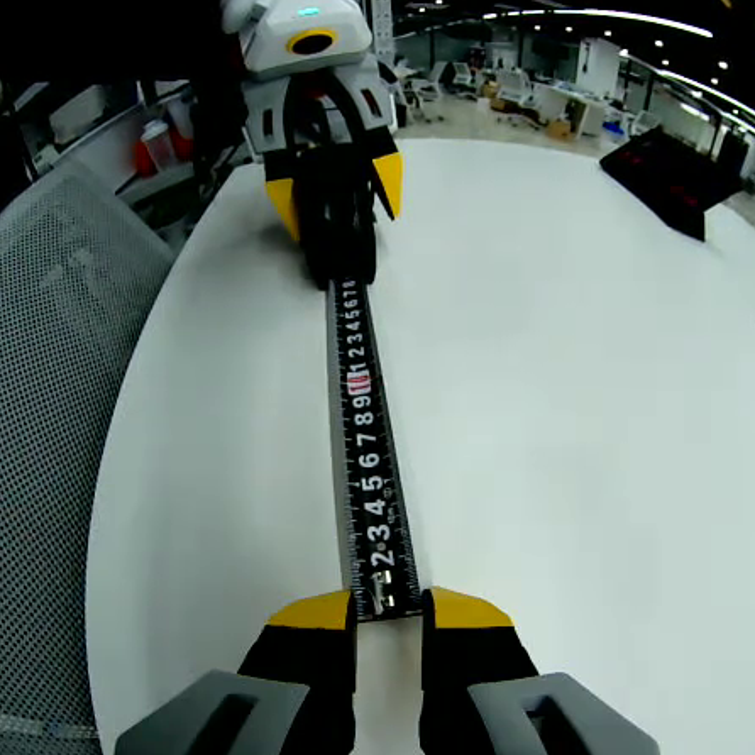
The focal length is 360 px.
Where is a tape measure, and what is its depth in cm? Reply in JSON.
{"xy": [383, 583], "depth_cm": 11.7}
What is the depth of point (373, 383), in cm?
16.9
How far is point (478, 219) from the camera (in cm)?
25.8
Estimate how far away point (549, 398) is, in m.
0.166
